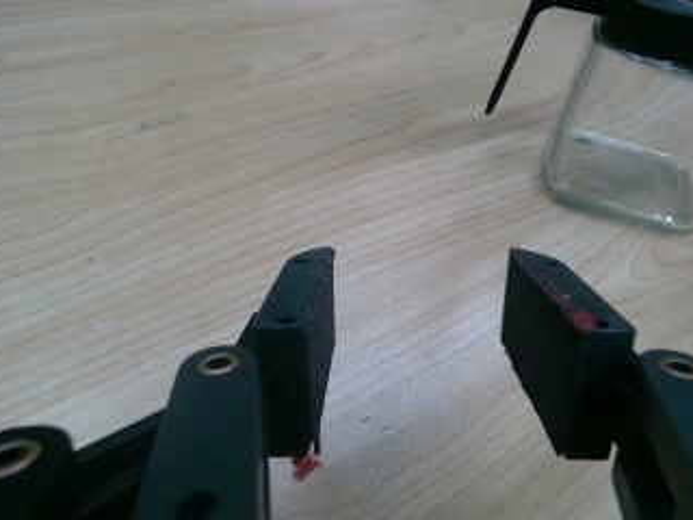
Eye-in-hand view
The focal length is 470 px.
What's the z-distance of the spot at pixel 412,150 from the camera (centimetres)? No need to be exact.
23 centimetres
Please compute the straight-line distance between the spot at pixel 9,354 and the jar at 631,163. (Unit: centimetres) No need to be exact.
22 centimetres
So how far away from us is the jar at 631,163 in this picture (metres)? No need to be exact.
0.18 metres
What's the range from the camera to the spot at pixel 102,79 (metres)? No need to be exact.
0.26 metres
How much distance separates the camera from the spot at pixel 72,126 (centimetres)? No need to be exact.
23 centimetres
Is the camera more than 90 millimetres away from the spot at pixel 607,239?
yes
